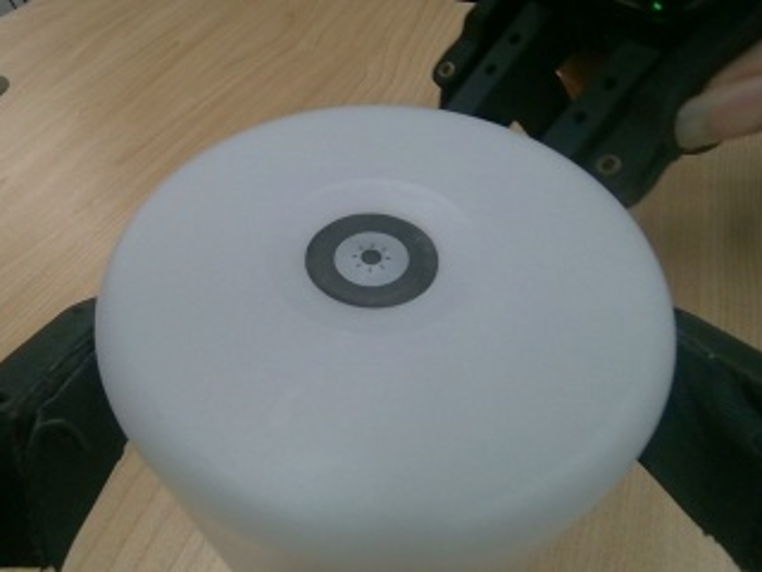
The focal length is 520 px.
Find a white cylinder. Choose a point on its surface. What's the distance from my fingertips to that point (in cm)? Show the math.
Where the fingertips would meet: pixel (356, 315), depth ≈ 11.2 cm
White cylinder: pixel (384, 418), depth ≈ 5.4 cm
Ahead = object depth - fingertip depth = 5.4 - 11.2 = -5.8 cm
Right of the fingertips ≈ -0.3 cm
Down from the fingertips ≈ 0.7 cm
Total distance = √(ahead² + right² + down²) = √((-5.8)² + (-0.3)² + 0.7²) = 5.8 cm
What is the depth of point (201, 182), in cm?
7.8
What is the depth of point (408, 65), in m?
0.350
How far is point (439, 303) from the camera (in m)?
0.063
